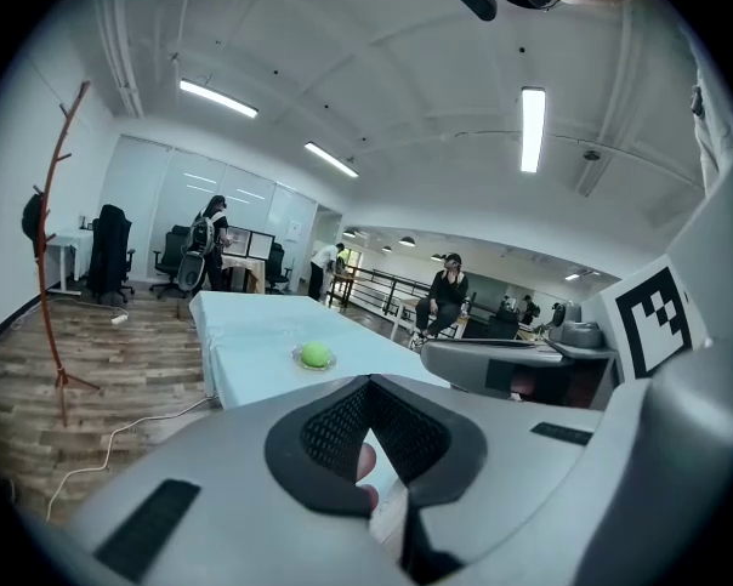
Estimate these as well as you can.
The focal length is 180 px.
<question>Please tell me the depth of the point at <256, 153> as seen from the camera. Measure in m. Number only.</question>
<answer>2.7</answer>
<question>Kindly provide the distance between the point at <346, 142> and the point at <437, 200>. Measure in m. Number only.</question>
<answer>2.3</answer>
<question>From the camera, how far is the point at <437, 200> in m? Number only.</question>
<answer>3.4</answer>
